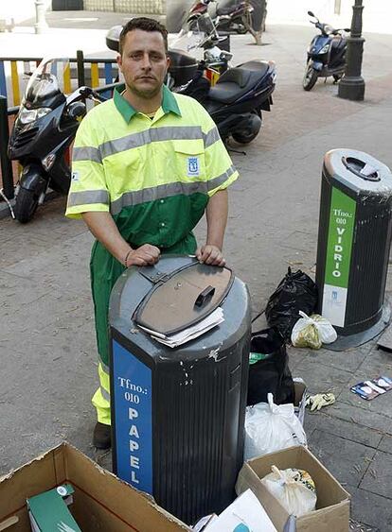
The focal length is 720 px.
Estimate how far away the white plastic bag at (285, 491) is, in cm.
267.6
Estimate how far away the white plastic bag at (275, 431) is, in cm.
300.2
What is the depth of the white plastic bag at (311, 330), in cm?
428.9
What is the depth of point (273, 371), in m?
3.328
